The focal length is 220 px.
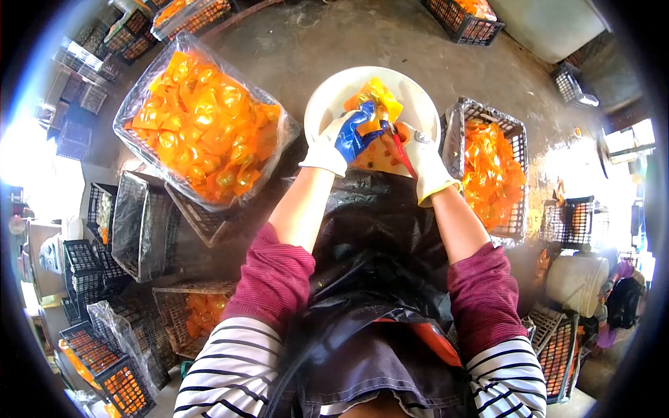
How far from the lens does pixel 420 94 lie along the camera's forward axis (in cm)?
45.2

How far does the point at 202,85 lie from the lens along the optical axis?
1.333 feet

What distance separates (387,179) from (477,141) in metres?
0.411

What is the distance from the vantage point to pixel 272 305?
0.206 metres

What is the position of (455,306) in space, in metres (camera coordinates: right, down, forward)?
(0.169, 0.145, 0.243)

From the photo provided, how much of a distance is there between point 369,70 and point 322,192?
34.9 cm

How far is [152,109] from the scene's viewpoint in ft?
1.144

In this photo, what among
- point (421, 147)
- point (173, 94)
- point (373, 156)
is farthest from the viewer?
point (373, 156)

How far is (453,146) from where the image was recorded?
1.909 ft

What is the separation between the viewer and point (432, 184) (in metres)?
0.326

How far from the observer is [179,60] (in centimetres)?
34.3

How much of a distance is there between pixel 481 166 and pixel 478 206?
0.134 meters

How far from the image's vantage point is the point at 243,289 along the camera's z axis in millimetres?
221

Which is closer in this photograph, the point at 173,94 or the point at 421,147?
the point at 421,147

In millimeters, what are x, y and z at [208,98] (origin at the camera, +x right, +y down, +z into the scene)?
(-323, -265, 425)

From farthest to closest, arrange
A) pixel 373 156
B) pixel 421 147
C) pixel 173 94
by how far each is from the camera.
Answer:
pixel 373 156 → pixel 173 94 → pixel 421 147

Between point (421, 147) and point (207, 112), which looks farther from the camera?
point (207, 112)

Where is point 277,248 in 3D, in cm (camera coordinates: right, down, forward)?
(-7.3, 5.6, 25.9)

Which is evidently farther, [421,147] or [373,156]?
[373,156]

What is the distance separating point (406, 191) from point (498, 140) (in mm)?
530

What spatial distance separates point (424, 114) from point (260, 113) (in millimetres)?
424

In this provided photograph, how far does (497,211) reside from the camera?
0.587 m

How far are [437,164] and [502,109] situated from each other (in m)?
0.878
